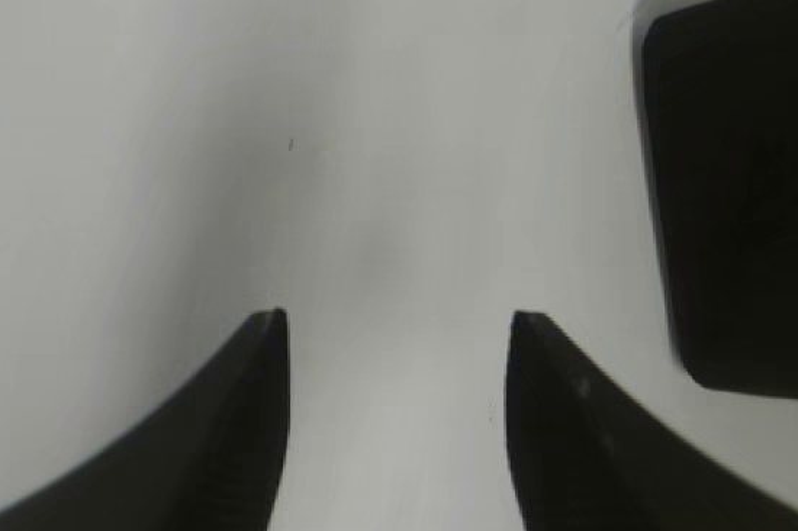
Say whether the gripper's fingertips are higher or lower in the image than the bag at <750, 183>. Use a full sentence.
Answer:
In the image, the gripper's fingertips appear lower than the bag at <750, 183>.
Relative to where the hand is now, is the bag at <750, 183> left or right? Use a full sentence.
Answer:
Aligning the TCP with the bag at <750, 183> requires a shift to the right.
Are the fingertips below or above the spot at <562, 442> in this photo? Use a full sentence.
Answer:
The fingertips appear above the spot at <562, 442> in the photo.
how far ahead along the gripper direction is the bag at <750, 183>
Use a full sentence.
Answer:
The forward offset of the bag at <750, 183> from the gripper's fingertips along the gripper's pointing direction is 5 in.
